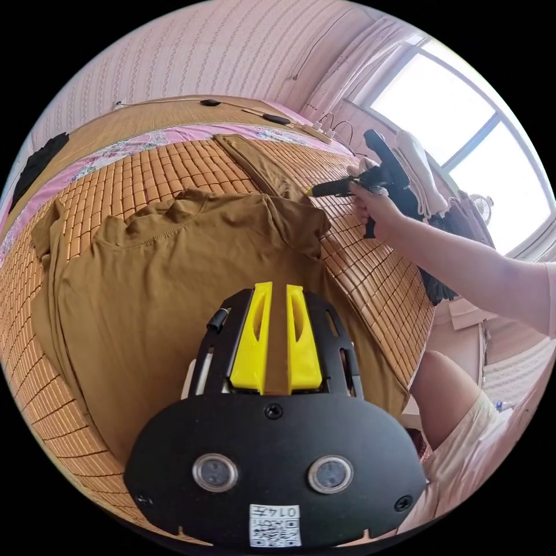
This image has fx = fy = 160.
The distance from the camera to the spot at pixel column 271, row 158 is 44.0 cm.
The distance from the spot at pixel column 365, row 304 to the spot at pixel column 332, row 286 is 9.8 cm.
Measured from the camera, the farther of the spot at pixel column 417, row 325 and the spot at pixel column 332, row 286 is the spot at pixel column 417, row 325.
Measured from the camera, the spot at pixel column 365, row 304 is 32.7 cm away.
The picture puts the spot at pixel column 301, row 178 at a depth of 44.6 cm.
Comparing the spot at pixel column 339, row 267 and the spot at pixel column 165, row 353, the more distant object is the spot at pixel column 339, row 267.
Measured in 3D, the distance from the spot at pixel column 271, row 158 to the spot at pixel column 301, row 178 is 12.3 cm.
